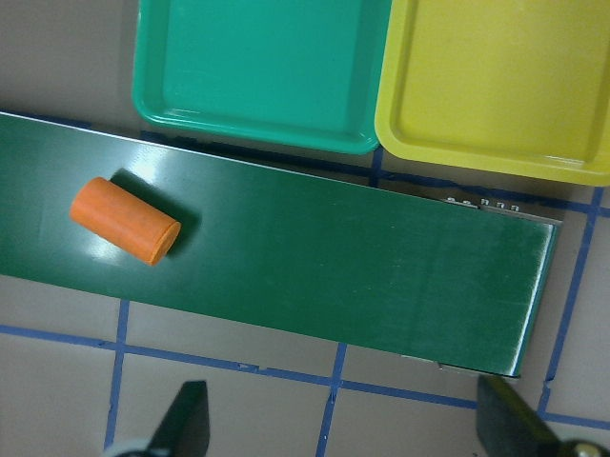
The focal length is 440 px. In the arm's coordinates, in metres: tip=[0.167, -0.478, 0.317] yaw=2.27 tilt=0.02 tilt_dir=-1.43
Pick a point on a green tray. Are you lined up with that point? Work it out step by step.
Green tray: pixel (265, 70)
Spot straight below the gripper: (325, 269)
Error right in the image ≈ -0.058 m
Error up in the image ≈ 0.197 m
Image right, in the arm's axes = (cos(yaw), sin(yaw)) = (cos(2.27), sin(2.27)) = (-0.644, 0.765)
Image up, in the arm's axes = (-sin(yaw), cos(yaw)) = (-0.765, -0.644)
Move = error right × image right + error up × image up = -0.058 × (-0.644, 0.765) + 0.197 × (-0.765, -0.644) = (-0.113, -0.171) m
Target = tip + move = (0.167, -0.478) + (-0.113, -0.171) = (0.054, -0.649) m
Distance to move = √((-0.113)² + (-0.171)²) = 0.205 m
Lined up (within 0.02 m)? 0.205 ≥ 0.02, so no
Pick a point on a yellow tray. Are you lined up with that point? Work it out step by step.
Yellow tray: pixel (494, 86)
Spot straight below the gripper: (325, 269)
Error right in the image ≈ 0.178 m
Error up in the image ≈ 0.179 m
Image right, in the arm's axes = (cos(yaw), sin(yaw)) = (cos(2.27), sin(2.27)) = (-0.644, 0.765)
Image up, in the arm's axes = (-sin(yaw), cos(yaw)) = (-0.765, -0.644)
Move = error right × image right + error up × image up = 0.178 × (-0.644, 0.765) + 0.179 × (-0.765, -0.644) = (-0.252, 0.021) m
Target = tip + move = (0.167, -0.478) + (-0.252, 0.021) = (-0.085, -0.457) m
Distance to move = √((-0.252)² + 0.021²) = 0.253 m
Lined up (within 0.02 m)? 0.253 ≥ 0.02, so no
